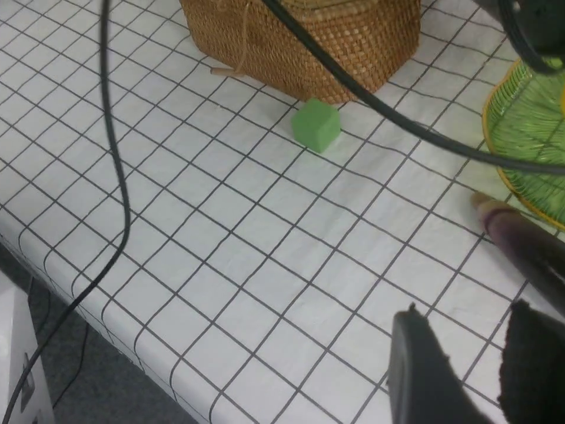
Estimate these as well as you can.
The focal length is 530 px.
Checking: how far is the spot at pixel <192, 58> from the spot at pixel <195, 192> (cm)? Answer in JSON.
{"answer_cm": 20.7}
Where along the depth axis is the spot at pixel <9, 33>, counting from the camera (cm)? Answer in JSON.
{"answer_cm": 76.2}
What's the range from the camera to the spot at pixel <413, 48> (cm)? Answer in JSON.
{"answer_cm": 60.5}
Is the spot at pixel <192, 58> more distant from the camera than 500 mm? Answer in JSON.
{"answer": true}
